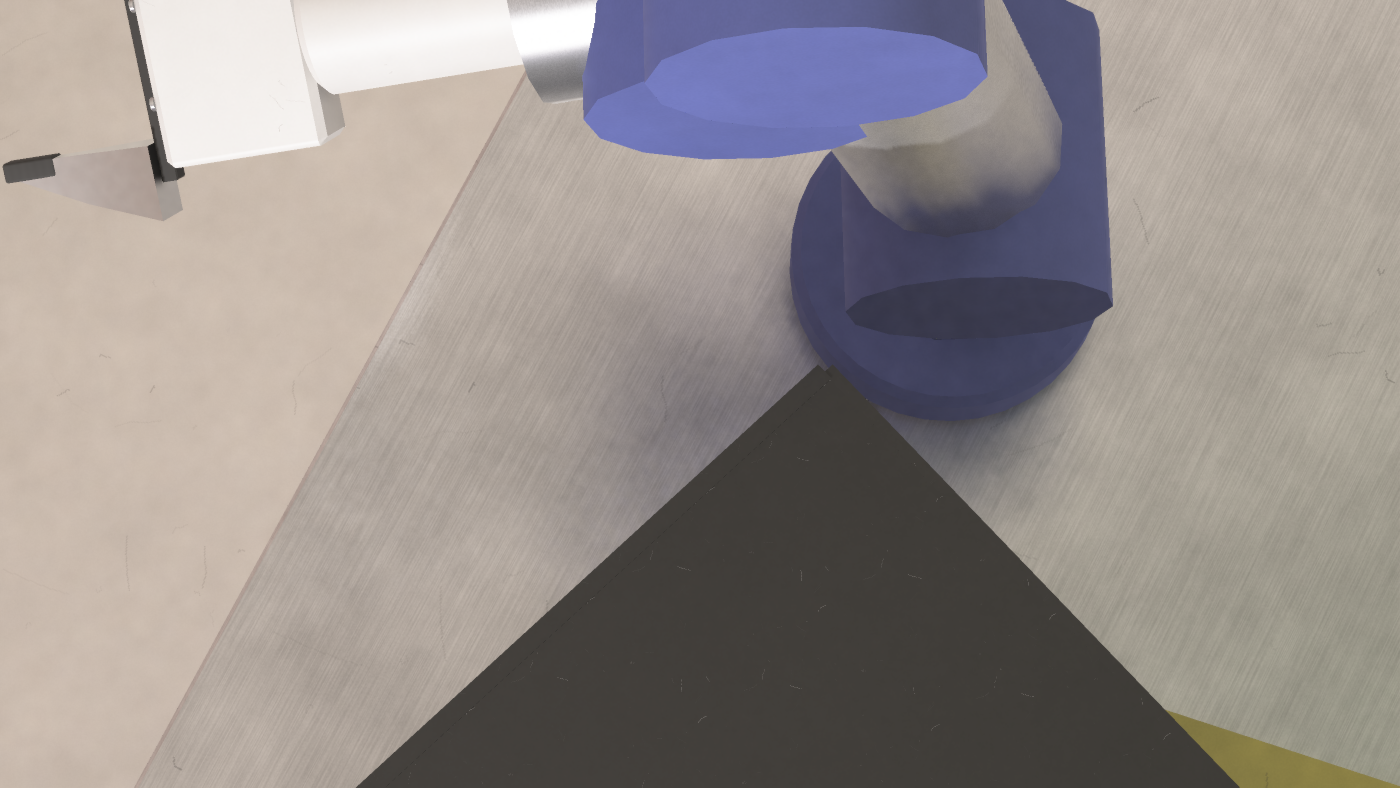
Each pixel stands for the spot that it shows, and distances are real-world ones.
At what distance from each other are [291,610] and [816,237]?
0.893 ft

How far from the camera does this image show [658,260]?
151.6 centimetres

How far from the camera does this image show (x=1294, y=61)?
1535mm

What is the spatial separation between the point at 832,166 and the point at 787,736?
1.424 feet

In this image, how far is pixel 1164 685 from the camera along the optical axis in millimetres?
1477

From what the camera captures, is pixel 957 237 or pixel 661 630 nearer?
pixel 661 630

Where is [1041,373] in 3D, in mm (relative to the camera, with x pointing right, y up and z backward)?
(143, 9, -1471)

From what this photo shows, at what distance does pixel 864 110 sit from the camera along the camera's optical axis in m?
1.08

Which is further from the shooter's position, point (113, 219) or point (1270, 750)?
point (113, 219)

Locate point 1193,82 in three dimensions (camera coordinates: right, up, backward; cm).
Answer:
(21.5, 13.6, -153.3)

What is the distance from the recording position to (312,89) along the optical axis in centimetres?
118.2

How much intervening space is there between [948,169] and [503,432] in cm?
34.1

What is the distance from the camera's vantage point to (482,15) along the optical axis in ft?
3.79

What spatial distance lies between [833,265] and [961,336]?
10.4 cm

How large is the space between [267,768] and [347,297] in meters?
0.70

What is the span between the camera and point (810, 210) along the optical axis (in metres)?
1.48

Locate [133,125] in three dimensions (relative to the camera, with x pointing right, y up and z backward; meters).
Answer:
(-0.349, 0.165, -2.163)

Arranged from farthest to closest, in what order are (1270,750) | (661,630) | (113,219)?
(113,219) > (1270,750) > (661,630)

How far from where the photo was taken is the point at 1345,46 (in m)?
1.54

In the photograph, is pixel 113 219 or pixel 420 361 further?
pixel 113 219

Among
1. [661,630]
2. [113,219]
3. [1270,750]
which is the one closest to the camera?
[661,630]

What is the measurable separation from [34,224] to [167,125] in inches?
38.73

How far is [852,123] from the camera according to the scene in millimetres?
1098
